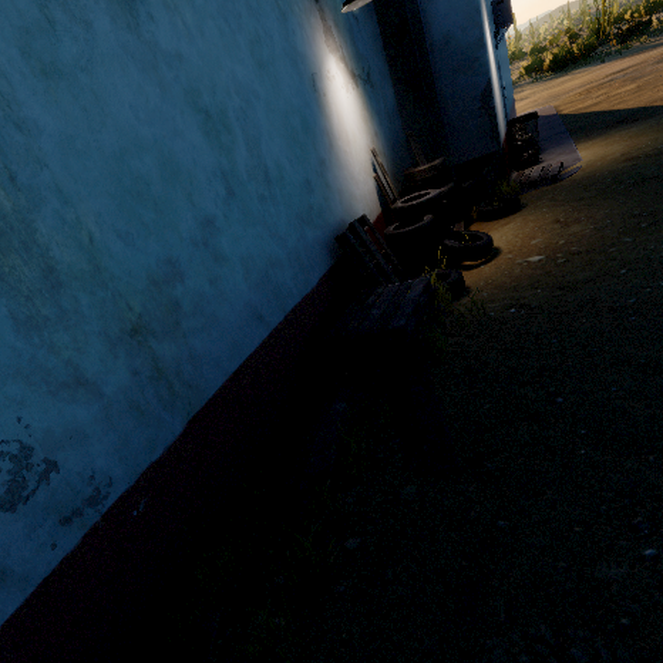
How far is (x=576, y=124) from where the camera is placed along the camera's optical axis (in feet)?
44.9

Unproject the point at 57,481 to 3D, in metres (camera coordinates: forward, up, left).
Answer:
(2.05, -0.72, 1.32)

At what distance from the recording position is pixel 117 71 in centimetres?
289

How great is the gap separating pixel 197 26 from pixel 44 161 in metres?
2.08

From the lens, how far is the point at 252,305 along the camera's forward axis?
3760 millimetres

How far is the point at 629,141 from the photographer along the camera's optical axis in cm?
959

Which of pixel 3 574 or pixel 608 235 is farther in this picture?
pixel 608 235

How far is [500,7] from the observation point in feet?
36.6

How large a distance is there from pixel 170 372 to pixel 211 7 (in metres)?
3.09

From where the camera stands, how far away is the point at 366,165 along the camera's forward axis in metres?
6.93

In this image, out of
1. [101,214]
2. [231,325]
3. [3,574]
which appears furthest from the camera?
[231,325]

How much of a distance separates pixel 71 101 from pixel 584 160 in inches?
373

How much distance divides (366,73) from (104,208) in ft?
20.4

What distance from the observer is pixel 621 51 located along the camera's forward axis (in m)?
31.8

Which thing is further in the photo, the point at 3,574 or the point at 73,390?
the point at 73,390

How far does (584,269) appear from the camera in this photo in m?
4.98

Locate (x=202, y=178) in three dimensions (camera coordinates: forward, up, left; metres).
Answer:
(3.46, 1.12, 0.97)

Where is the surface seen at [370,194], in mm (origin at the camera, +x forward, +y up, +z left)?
(6916, 1966, -546)

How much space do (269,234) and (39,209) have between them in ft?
7.03

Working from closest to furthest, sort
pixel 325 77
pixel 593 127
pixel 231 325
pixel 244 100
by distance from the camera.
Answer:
pixel 231 325 < pixel 244 100 < pixel 325 77 < pixel 593 127

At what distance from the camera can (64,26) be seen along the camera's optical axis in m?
2.61

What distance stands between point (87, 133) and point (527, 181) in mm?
8750

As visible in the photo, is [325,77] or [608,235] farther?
[325,77]
